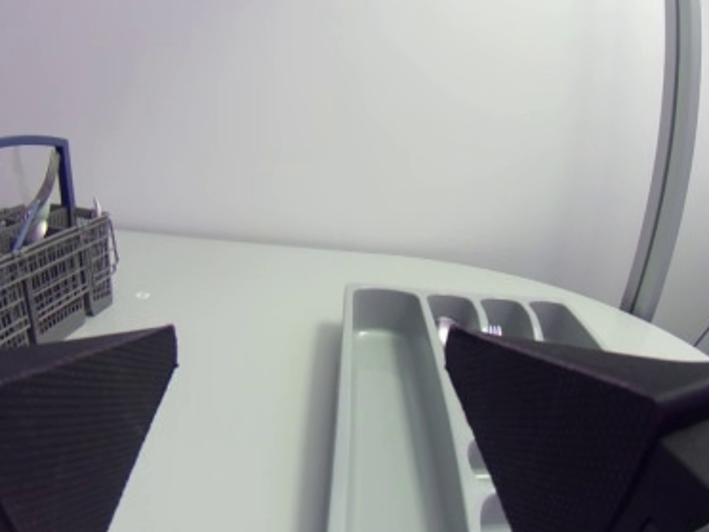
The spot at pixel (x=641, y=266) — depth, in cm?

Around 63.1 centimeters.

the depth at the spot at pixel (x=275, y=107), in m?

Roughly 0.720 meters.

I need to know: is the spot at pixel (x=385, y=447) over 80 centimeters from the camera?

no

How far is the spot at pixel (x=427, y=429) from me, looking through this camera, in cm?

Maybe 35.6 centimeters.

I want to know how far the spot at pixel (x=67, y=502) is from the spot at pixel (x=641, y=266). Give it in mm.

Estimated: 793 millimeters.

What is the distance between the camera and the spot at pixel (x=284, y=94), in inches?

28.1 inches or so.

